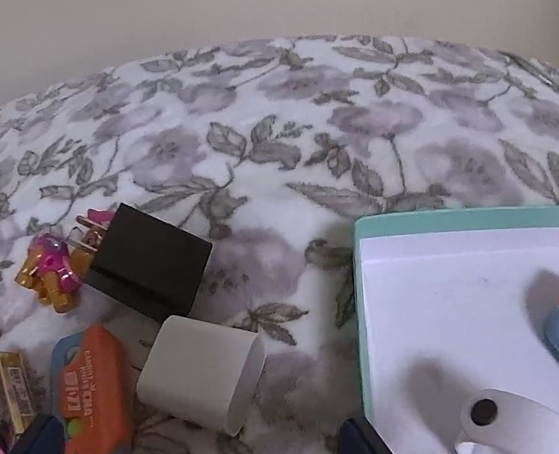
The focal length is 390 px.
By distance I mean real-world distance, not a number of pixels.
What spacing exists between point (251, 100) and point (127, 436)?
0.255 metres

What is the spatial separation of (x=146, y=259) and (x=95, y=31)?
1.266 ft

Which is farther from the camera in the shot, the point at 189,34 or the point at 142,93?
the point at 189,34

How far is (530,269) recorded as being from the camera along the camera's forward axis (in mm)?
175

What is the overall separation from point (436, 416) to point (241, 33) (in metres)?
0.399

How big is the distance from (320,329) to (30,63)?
1.707 ft

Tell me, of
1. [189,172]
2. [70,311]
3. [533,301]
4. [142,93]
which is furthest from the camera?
[142,93]

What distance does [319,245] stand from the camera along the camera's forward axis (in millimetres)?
201

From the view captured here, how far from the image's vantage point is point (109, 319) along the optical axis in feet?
0.623

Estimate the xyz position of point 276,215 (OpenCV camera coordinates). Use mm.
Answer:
(-1, -6, 214)

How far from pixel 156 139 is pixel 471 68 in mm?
286

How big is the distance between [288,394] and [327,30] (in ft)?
1.199

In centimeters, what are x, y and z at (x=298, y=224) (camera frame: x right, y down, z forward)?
(1.0, -0.2, 21.1)

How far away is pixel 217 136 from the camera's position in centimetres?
27.9

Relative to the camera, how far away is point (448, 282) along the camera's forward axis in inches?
6.94

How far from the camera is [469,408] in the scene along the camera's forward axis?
108 mm

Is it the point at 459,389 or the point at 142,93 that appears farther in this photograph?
the point at 142,93

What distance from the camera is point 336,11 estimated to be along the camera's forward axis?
0.365m

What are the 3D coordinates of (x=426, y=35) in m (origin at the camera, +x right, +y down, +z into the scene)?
(0.164, -0.209, 0.362)

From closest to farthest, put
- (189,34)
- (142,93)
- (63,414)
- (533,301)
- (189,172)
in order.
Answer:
(63,414), (533,301), (189,172), (142,93), (189,34)

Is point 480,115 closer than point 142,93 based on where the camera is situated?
Yes

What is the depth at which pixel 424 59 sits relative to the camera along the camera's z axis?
0.323 m

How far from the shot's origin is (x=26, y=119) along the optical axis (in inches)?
15.51
